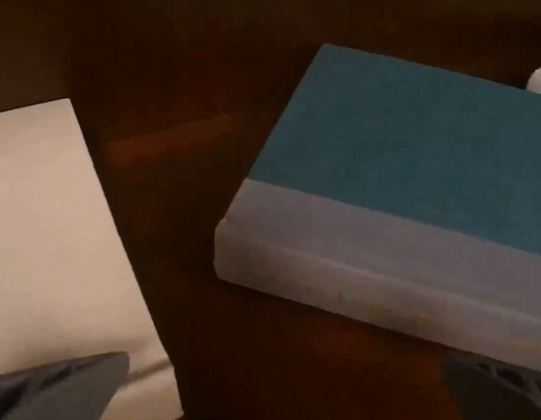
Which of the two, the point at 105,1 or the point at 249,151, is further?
the point at 249,151

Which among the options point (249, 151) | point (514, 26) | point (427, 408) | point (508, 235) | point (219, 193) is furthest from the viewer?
point (514, 26)

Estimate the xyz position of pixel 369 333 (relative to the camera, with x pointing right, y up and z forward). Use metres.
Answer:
(0.038, -0.047, 0.179)

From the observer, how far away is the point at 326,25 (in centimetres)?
27.5

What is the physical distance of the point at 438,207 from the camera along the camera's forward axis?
0.617ft

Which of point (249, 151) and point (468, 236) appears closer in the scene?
point (468, 236)

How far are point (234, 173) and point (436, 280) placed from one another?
4.67 inches

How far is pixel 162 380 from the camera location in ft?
0.439

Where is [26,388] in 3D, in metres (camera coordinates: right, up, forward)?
(-0.045, -0.032, 0.082)

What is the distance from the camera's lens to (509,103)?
25.1 cm

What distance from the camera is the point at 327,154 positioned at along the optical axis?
207 millimetres

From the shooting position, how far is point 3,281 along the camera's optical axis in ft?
0.496

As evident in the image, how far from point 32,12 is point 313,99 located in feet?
0.444

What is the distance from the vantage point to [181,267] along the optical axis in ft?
0.648

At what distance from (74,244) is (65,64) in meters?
0.102

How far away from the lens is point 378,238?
0.175 metres

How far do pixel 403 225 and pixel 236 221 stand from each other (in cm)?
6.4

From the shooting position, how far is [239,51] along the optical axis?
0.260m

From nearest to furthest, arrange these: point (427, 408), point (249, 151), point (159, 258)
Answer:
point (427, 408)
point (159, 258)
point (249, 151)

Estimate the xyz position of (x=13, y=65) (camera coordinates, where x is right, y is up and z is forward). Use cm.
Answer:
(-11.6, 6.6, 20.8)

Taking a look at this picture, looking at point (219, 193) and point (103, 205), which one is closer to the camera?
point (103, 205)

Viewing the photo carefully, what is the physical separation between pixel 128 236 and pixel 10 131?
72 millimetres

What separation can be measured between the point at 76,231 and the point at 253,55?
148mm
